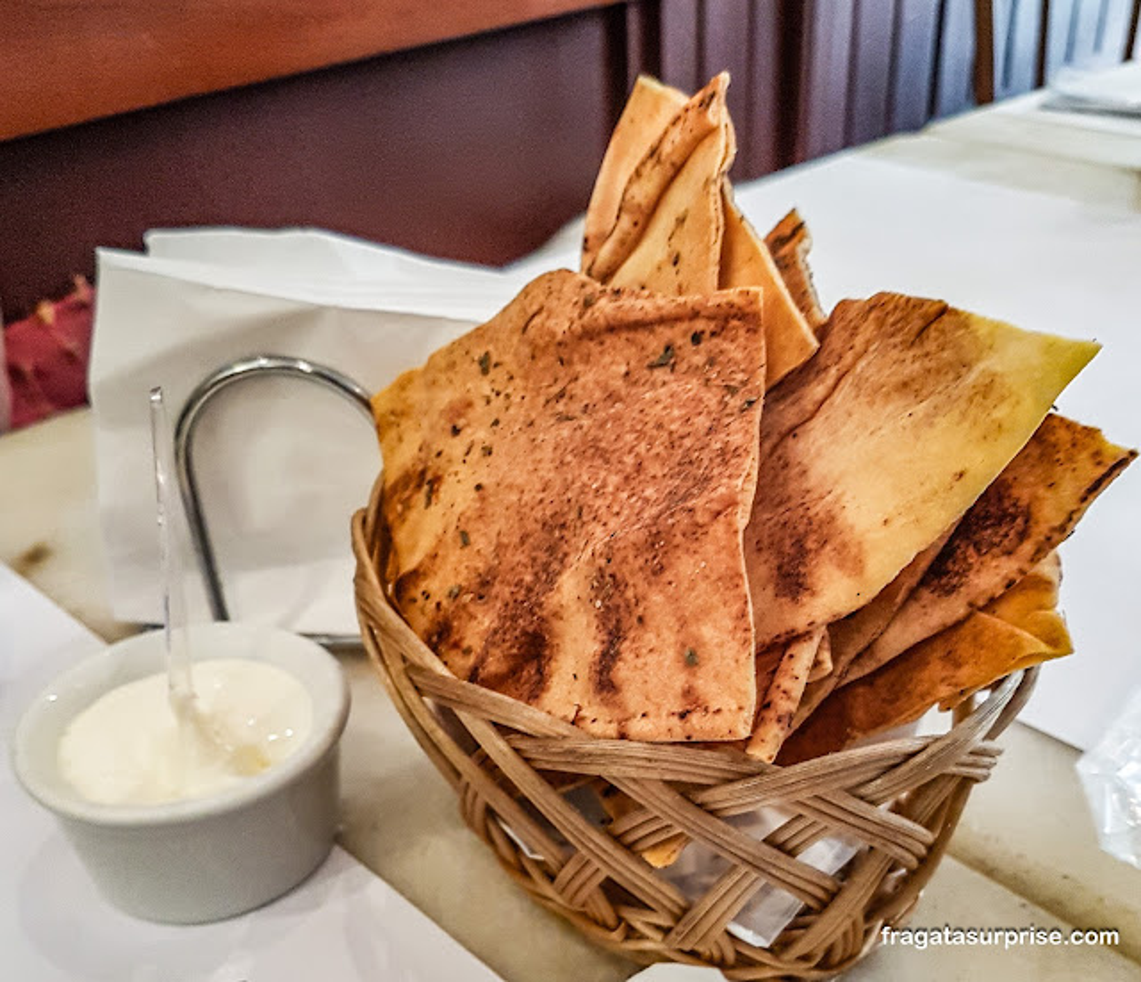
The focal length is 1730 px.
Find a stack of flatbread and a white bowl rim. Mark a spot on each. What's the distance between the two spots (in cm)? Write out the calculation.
Stack of flatbread: at (728, 476), depth: about 37.9 cm
White bowl rim: at (207, 802), depth: about 39.1 cm
Gap in the image plane: about 13.8 cm
Depth gap = 39.1 - 37.9 = 1.2 cm
Straight-line distance = sqrt(gap in the image plane^2 + depth gap^2) = sqrt(13.8^2 + 1.2^2) = 13.9 cm
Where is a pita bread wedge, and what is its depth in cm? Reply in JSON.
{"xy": [587, 507], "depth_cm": 39.8}
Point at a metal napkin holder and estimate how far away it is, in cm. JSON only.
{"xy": [189, 476], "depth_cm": 50.1}
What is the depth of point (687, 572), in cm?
37.5
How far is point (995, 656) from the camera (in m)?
0.366
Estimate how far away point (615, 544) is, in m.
0.386
